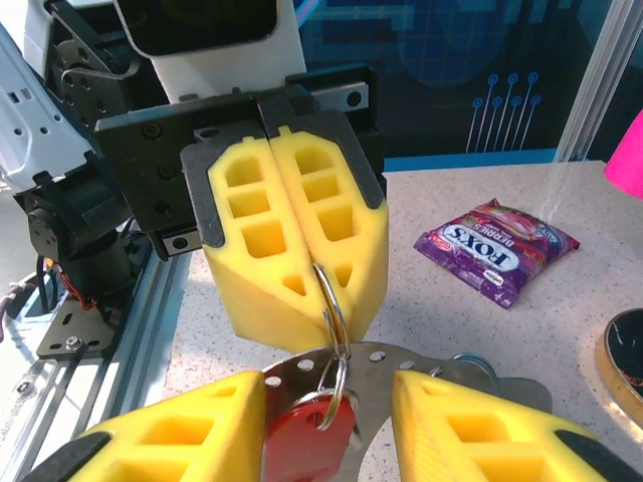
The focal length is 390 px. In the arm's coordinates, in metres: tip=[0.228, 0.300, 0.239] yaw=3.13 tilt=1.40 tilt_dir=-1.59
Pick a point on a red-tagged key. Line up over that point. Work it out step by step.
Red-tagged key: at (306, 442)
Going straight down, the gripper lands at: (328, 396)
Error right in the picture ≈ -0.005 m
Error up in the picture ≈ -0.003 m
Picture right, in the arm's axes = (cos(yaw), sin(yaw)) = (cos(3.13), sin(3.13)) = (-1.000, 0.012)
Picture up, in the arm's axes = (-sin(yaw), cos(yaw)) = (-0.012, -1.000)
Move = error right × picture right + error up × picture up = -0.005 × (-1.000, 0.012) + (-0.003) × (-0.012, -1.000) = (0.005, 0.003) m
Target = tip + move = (0.228, 0.300) + (0.005, 0.003) = (0.233, 0.303) m
Length of the move = √(0.005² + 0.003²) = 0.006 m
Lined up before moving (within 0.02 m)? 0.006 < 0.02, so yes
